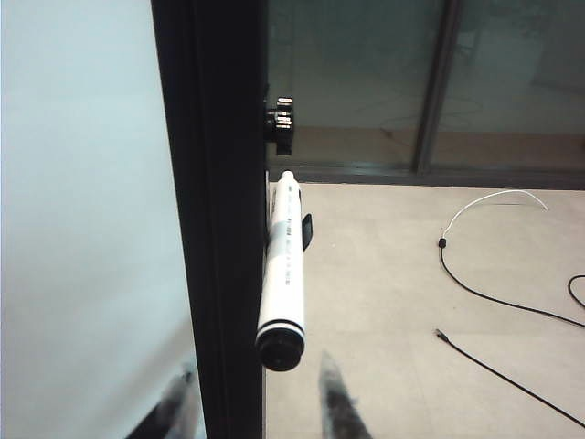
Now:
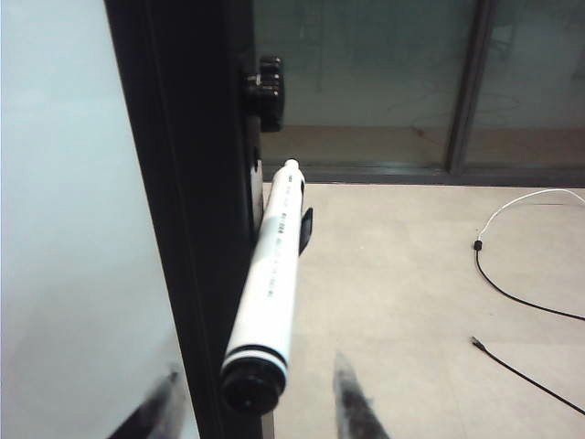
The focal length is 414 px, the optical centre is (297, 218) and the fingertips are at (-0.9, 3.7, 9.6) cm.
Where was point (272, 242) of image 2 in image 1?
[283, 242]
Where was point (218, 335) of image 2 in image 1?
[232, 333]
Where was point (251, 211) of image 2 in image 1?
[266, 219]
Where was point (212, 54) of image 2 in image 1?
[245, 99]
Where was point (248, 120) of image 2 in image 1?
[266, 146]
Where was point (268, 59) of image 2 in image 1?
[283, 100]
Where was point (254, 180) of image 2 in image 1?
[267, 194]
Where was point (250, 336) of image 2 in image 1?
[276, 313]
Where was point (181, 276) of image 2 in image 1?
[201, 273]
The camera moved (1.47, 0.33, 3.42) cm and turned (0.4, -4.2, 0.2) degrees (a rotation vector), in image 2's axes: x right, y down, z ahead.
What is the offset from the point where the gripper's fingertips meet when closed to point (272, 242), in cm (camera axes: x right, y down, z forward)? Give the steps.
In image 1: (283, 242)
Lens distortion: small
Without the rotation = (283, 242) rotated by (-0.4, 4.2, -0.2) degrees = (313, 245)
Disparity in x = 313 − 272 = 41 px
Pixels from centre = 313 − 297 = 16 px
Depth = (focal length × move right − pixels from centre × move ahead) / disparity = (414 × 1.47 − 16 × 3.42) / 41 = (608.58 − 54.72) / 41 = 553.86 / 41 = 13.5 cm
Right of the camera = (x − centre x) × depth / focal length = (272 − 297) × 13.5 / 414 = -0.8 cm
Down from the camera = (y − centre y) × depth / focal length = (242 − 218) × 13.5 / 414 = 0.8 cm
From the fingertips = (right, down, depth) − fingertips = (-0.8, 0.8, 13.5) − (-0.9, 3.7, 9.6) = (0.1, -2.9, 3.9) cm
Between the fingers? no
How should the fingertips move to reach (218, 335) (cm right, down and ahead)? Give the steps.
In image 1: (232, 333)
Lens distortion: small
Without the rotation = (232, 333) rotated by (-0.4, 4.2, -0.2) degrees = (263, 335)
Disparity in x = 263 − 218 = 45 px
Pixels from centre = 263 − 297 = -34 px
Depth = (focal length × move right − pixels from centre × move ahead) / disparity = (414 × 1.47 − (-34) × 3.42) / 45 = (608.58 − (-116.28)) / 45 = 724.86 / 45 = 16.1 cm
Right of the camera = (x − centre x) × depth / focal length = (218 − 297) × 16.1 / 414 = -3.1 cm
Down from the camera = (y − centre y) × depth / focal length = (335 − 218) × 16.1 / 414 = 4.6 cm
From the fingertips = (right, down, depth) − fingertips = (-3.1, 4.6, 16.1) − (-0.9, 3.7, 9.6) = (-2.2, 0.9, 6.5) cm
Between the fingers? no
